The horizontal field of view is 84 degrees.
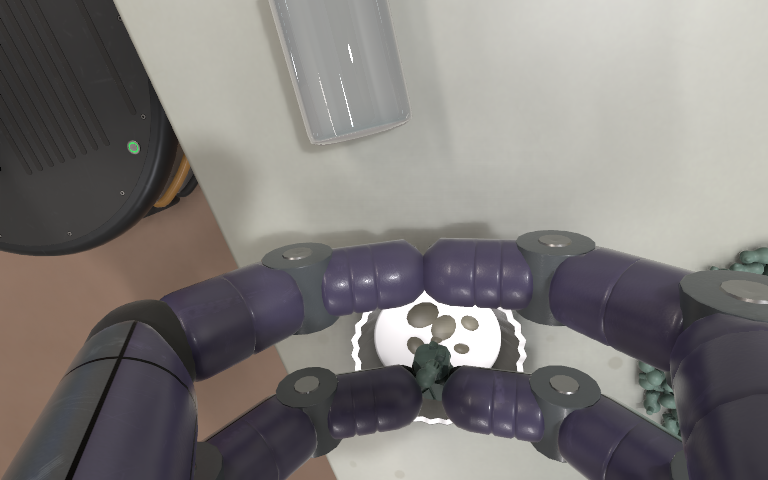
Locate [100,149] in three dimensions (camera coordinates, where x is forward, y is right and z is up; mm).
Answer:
(675, -446, 143)

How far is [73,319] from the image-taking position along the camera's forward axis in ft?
3.664

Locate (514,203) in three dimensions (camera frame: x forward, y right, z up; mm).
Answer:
(159, 48, 14)

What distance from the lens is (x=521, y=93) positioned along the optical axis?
0.146 m

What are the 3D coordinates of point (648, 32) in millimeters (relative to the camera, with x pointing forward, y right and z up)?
(137, 84, 66)

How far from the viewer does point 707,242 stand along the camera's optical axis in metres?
0.157

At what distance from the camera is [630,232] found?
15.9 cm

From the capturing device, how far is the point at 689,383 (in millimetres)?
65

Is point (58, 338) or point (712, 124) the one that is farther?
point (58, 338)

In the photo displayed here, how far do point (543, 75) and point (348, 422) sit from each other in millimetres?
128

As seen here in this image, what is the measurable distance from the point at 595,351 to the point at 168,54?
200 millimetres

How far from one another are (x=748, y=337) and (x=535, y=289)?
0.046 metres

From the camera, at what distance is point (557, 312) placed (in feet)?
0.335

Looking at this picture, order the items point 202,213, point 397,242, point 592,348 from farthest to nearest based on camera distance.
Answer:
point 202,213
point 592,348
point 397,242

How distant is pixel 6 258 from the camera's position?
1073 millimetres

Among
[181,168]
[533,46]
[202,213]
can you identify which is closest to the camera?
[533,46]

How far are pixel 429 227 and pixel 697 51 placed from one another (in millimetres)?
103

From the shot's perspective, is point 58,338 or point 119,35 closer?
point 119,35

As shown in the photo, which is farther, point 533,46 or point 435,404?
point 435,404

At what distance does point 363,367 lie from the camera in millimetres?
177

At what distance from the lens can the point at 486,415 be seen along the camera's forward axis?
0.125 metres

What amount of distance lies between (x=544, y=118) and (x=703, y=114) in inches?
2.02

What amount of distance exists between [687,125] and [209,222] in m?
0.980
